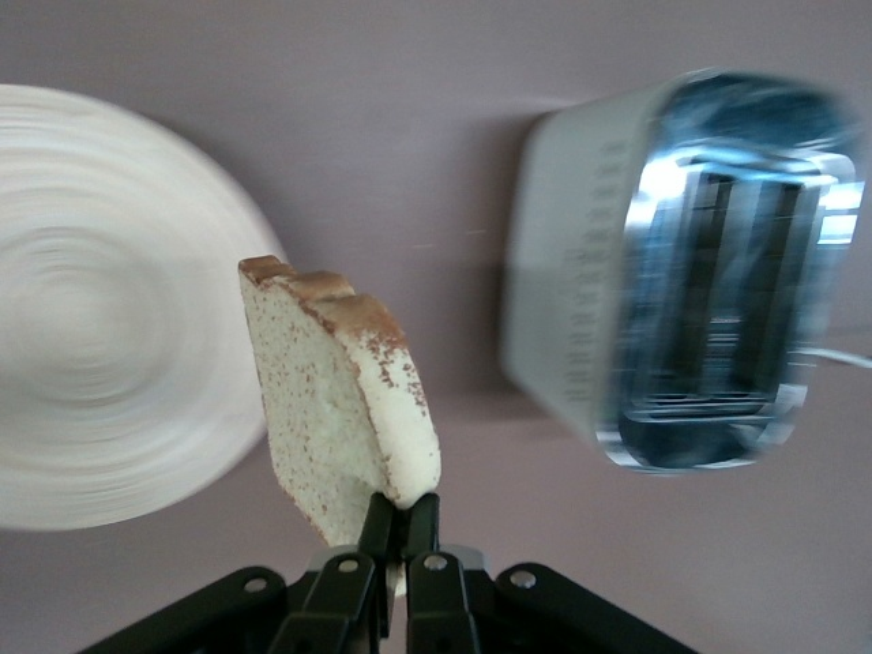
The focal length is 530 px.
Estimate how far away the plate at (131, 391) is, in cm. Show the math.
Physical span: about 30.1 cm
Edge pixels: (141, 117), (141, 514)
Apparent span = 514 - 117 = 397 px
Depth = focal length * physical span / apparent span = 530 * 30.1 / 397 = 40.2 cm
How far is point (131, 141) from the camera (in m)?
0.340
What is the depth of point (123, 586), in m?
0.453
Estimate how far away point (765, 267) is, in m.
0.333
